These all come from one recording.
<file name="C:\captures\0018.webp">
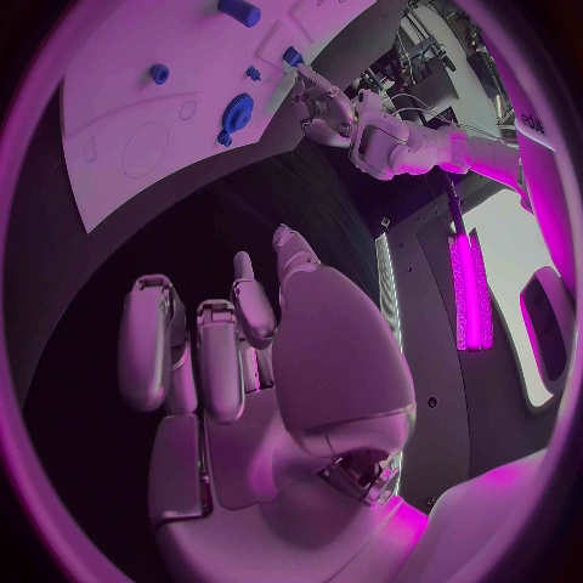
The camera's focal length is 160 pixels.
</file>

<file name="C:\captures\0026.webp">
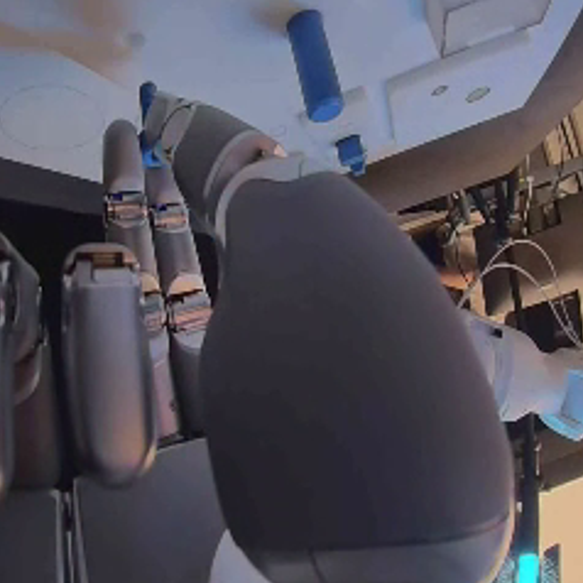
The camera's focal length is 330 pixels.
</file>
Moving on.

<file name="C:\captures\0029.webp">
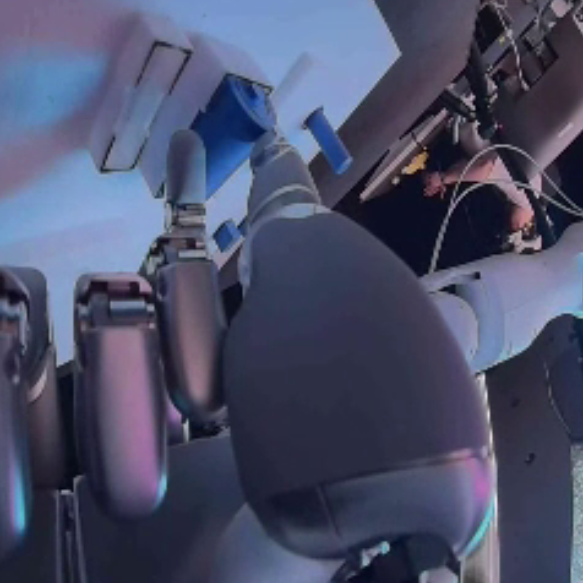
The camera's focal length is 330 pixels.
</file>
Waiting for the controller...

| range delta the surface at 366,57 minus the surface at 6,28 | 18.3 cm |
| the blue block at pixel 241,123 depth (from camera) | 12.1 cm |
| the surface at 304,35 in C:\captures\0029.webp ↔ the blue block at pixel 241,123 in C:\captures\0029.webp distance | 7.7 cm |
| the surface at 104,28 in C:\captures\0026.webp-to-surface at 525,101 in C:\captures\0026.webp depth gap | 19.4 cm |
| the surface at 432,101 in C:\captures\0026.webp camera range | 23.7 cm |
